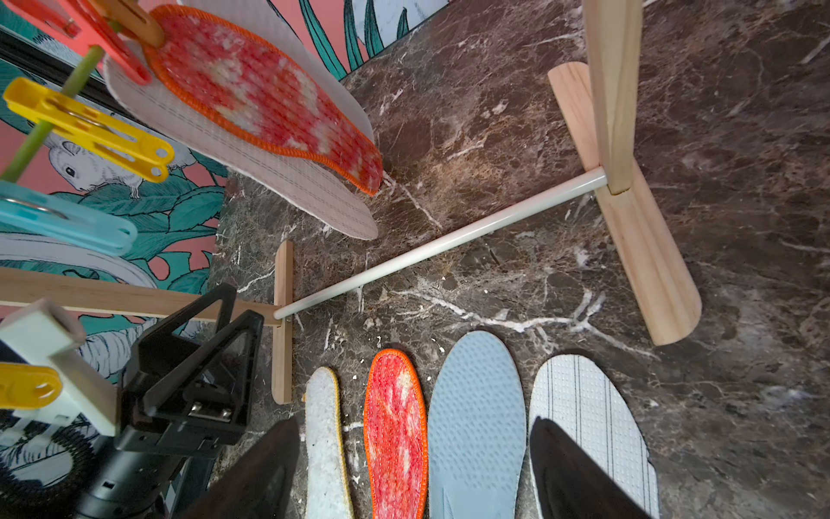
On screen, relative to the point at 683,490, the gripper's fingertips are higher.
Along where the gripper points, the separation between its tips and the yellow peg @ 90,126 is 3.4 in.
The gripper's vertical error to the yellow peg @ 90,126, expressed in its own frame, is 3.2 in up.
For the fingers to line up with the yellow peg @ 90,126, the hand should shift 6.0 in left.
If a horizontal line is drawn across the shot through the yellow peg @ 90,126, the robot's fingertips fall below it.
